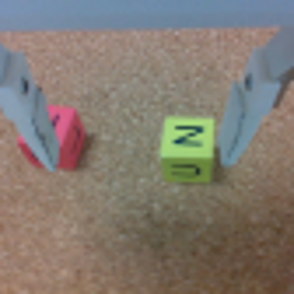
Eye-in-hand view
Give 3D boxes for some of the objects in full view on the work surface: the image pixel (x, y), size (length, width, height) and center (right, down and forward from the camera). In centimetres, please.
yellow-green letter cube: [187, 145], [3.7, 3.5, 3.4], [2.9, 0.3, 26.4] cm

